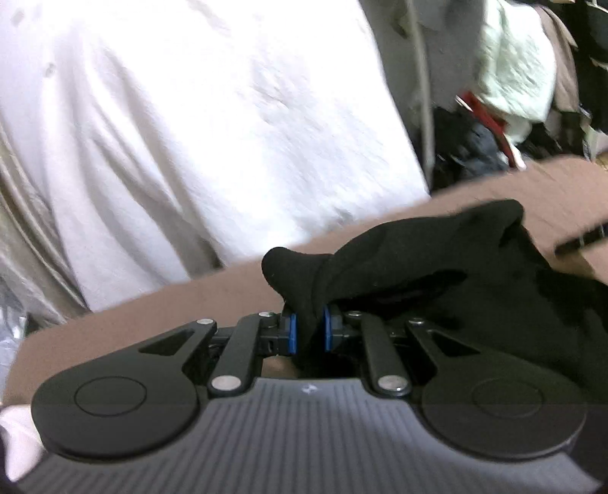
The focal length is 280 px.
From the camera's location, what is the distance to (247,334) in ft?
0.305

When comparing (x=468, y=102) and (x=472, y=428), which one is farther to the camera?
(x=468, y=102)

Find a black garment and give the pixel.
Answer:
[437,274]

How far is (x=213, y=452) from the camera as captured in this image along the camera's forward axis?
0.139 feet

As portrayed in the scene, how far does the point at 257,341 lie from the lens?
0.299ft

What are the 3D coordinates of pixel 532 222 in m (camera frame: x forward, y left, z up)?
(0.311, -0.316, 0.041)

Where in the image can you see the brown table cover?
(160,304)

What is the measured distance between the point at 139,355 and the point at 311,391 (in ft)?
0.165

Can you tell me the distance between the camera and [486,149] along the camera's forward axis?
2.211 feet

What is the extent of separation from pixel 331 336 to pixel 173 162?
502 mm

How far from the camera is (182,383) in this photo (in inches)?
2.38

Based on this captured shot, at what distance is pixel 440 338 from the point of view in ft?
0.290

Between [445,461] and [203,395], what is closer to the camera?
[445,461]

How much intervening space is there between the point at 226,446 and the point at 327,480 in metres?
0.020

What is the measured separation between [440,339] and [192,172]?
521 millimetres

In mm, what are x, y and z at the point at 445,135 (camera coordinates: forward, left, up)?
(714, -398, 337)

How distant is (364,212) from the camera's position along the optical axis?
57.6 centimetres

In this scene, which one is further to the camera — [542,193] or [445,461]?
[542,193]

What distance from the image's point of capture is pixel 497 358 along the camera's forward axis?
65 millimetres
